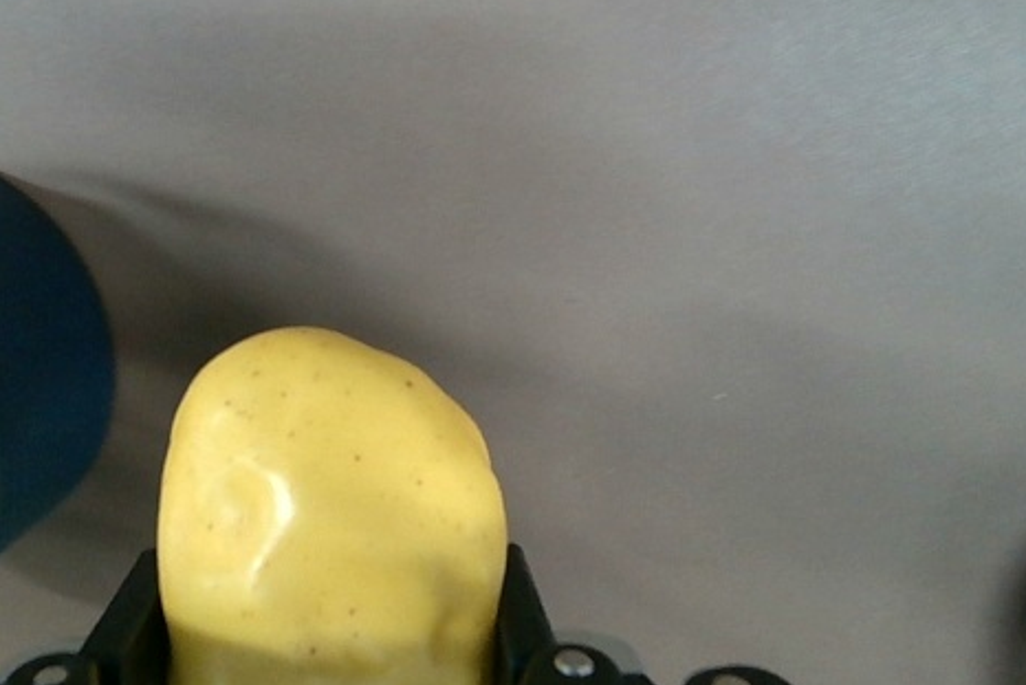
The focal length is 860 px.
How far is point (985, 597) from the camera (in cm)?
27.9
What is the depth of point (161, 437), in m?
0.336
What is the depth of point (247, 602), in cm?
12.5
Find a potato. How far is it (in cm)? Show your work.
Pixel: (331, 512)
Endpoints: (159, 563), (503, 563)
Size in pixels = 503 - 159 = 344 px
Real size ≈ 5.5 cm
Distance = focal length × real size / size in pixels = 860 × 5.5 / 344 = 13.8 cm
